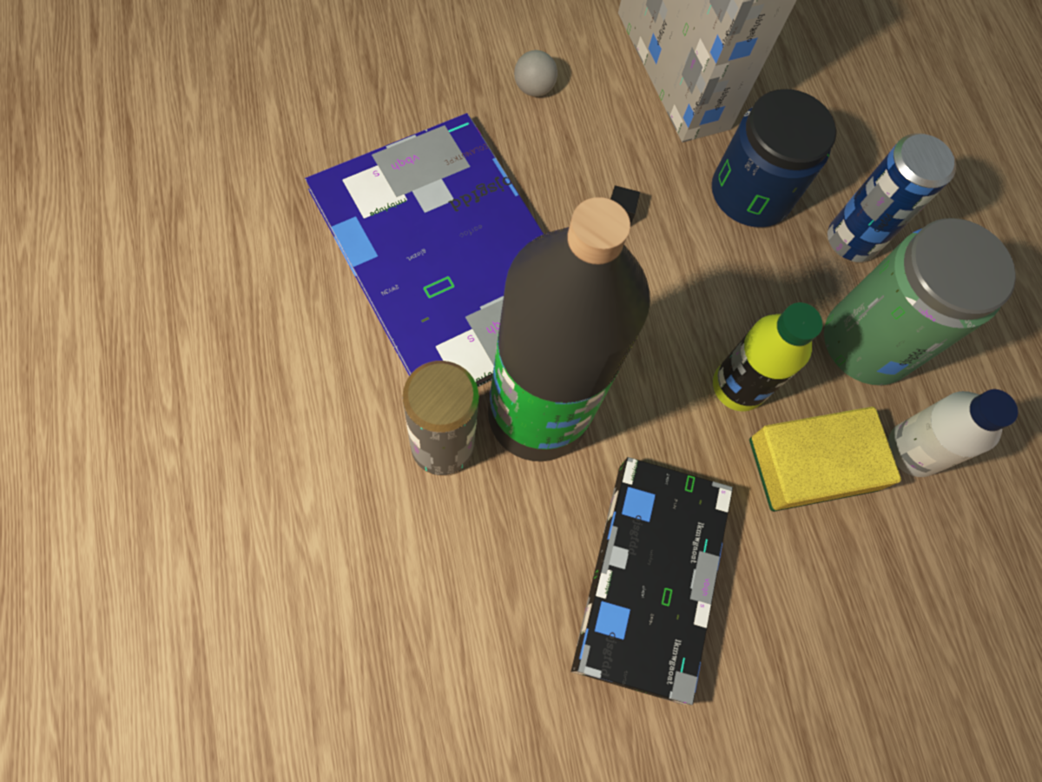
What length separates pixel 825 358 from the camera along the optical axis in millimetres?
746

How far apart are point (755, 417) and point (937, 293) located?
0.183 metres

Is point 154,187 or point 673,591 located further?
point 154,187

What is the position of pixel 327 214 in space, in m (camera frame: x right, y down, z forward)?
(-0.175, -0.160, 0.732)

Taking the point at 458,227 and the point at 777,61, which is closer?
the point at 458,227

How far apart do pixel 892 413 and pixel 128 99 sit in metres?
0.775

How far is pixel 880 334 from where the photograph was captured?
2.188 ft

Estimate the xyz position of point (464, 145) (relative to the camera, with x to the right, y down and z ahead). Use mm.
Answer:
(-54, -233, 769)

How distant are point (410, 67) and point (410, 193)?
16.1 centimetres

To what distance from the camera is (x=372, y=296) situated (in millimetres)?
708

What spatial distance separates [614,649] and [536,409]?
0.195 meters

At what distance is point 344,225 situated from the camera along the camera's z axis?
28.73 inches

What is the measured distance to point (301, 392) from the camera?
27.29 inches

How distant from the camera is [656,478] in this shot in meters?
0.656

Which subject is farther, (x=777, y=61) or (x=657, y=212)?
(x=777, y=61)

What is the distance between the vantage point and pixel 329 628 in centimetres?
63.1

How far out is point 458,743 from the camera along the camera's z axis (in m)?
0.611

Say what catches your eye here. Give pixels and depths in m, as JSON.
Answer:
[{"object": "sponge", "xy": [823, 459], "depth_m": 0.672}, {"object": "bottle", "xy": [952, 431], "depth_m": 0.637}]
